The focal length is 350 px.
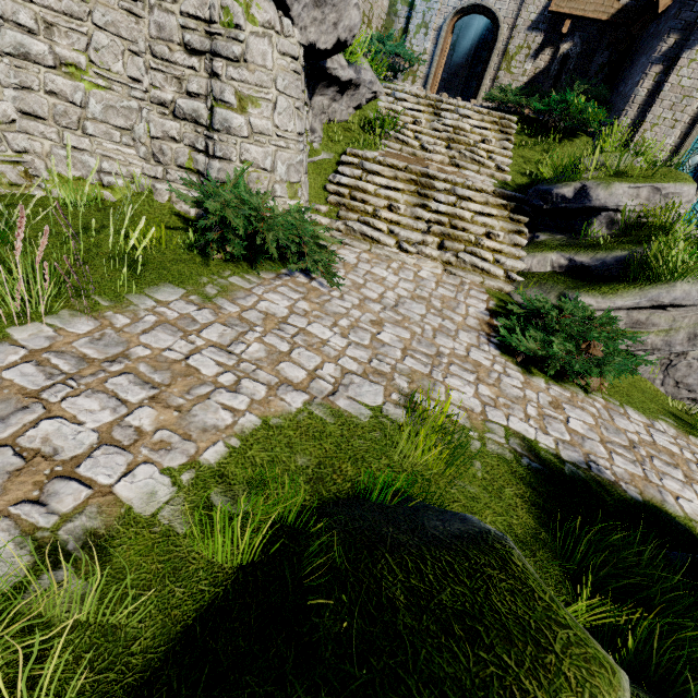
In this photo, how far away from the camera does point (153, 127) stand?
6043 mm

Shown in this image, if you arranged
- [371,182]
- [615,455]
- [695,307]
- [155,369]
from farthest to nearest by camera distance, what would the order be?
[371,182] > [695,307] > [615,455] > [155,369]

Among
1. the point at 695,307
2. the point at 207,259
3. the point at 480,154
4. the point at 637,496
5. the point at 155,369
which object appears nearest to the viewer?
the point at 155,369

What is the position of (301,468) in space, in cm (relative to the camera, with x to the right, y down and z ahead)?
(-39, 99, 290)

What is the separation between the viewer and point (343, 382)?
3916 millimetres

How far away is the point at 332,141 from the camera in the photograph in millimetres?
9422

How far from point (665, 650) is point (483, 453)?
5.76ft

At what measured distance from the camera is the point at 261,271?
18.4 feet

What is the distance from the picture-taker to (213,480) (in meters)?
2.57

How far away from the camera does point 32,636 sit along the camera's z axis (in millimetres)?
1534

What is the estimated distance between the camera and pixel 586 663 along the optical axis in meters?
1.37

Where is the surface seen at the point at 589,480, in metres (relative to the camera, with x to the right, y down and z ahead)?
(2.61, 1.43, 3.79)

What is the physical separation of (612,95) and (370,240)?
12.1 m

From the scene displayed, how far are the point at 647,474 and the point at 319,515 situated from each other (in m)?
4.17

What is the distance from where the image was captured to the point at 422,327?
18.5 feet

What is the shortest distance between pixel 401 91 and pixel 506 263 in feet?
25.6

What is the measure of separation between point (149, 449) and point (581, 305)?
22.3 ft

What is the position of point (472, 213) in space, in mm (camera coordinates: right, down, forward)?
(3007, -3298, 8477)

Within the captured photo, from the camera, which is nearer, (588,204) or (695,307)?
(695,307)

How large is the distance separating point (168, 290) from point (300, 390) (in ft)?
7.37

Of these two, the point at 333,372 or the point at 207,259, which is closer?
the point at 333,372

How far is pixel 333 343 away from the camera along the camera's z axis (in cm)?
450

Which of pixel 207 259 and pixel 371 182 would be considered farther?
pixel 371 182
